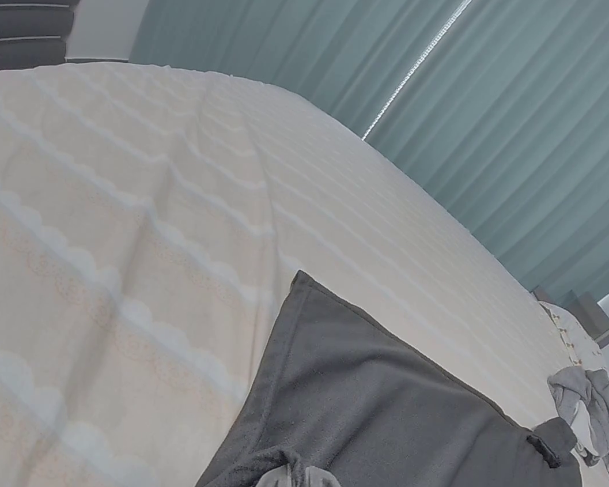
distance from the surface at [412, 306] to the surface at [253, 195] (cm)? 24.0
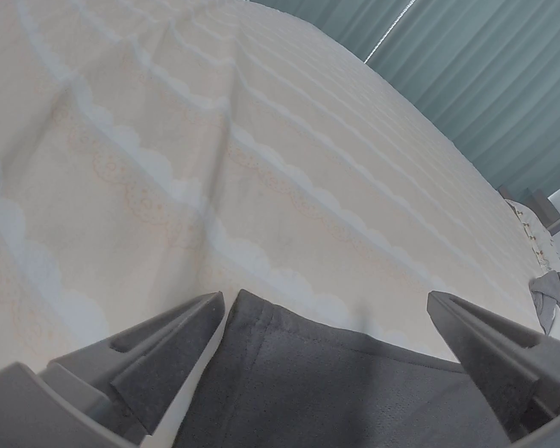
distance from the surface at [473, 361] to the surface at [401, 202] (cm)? 20.3
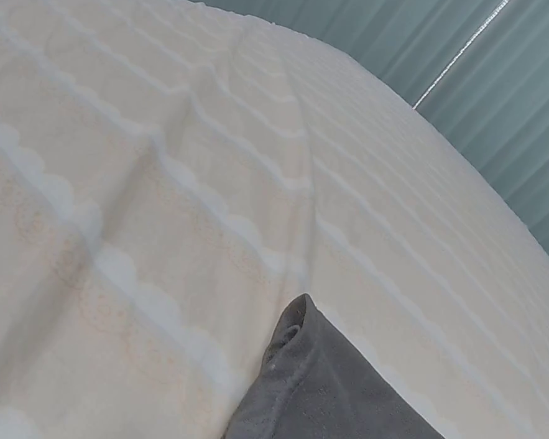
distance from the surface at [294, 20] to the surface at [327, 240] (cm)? 168.3
